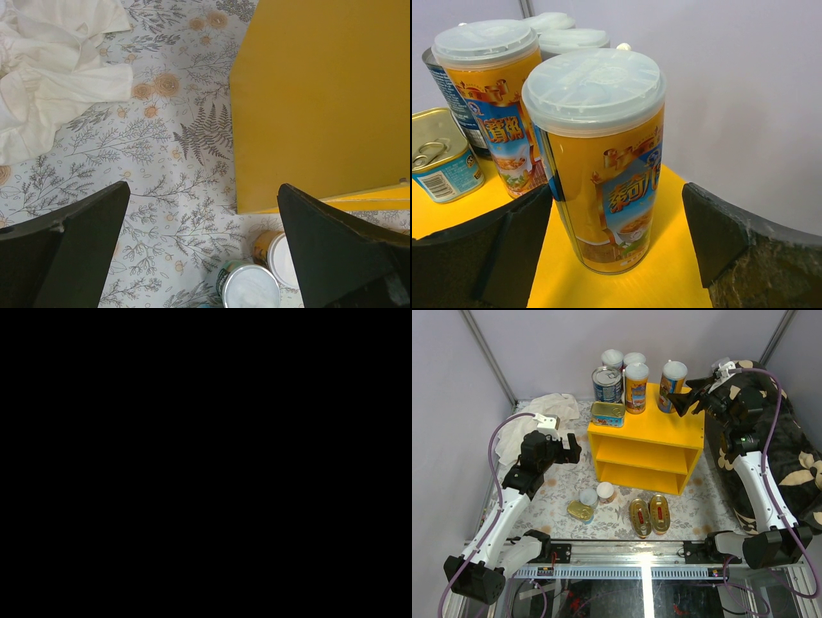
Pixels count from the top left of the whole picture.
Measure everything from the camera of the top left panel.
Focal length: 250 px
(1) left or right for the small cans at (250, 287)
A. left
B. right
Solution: B.
